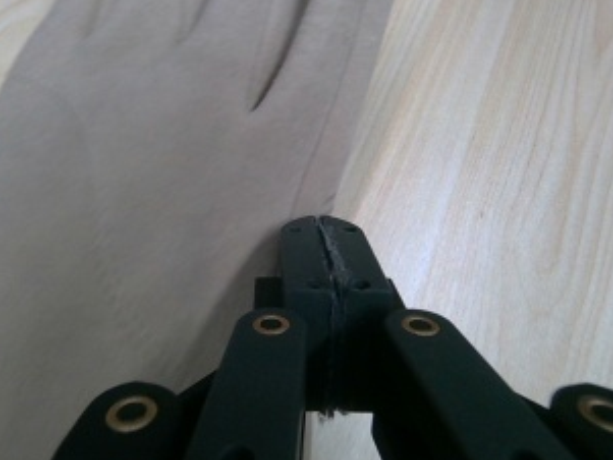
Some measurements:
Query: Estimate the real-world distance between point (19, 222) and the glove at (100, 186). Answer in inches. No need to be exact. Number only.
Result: 1
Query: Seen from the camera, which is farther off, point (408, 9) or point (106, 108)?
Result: point (408, 9)
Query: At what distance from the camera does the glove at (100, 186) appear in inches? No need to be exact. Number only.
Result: 4
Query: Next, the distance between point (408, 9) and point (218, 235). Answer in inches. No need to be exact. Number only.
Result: 5
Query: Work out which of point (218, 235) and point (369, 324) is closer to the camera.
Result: point (369, 324)
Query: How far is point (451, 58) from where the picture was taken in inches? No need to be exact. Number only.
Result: 7
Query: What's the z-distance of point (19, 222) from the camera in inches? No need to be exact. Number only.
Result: 4
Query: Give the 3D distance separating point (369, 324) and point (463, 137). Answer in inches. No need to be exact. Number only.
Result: 4
